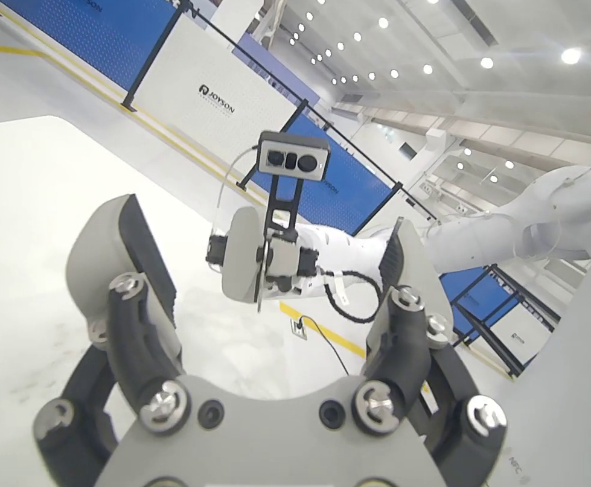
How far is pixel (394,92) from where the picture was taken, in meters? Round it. 6.52 meters or so.
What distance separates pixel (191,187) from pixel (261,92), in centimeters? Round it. roughly 127 centimeters
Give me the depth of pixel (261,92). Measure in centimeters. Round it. The depth is 283 centimeters.
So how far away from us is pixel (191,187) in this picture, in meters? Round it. About 2.46 meters from the camera.
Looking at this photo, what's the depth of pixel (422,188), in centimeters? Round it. That's 605 centimeters.
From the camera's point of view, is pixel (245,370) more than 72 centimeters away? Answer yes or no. No.
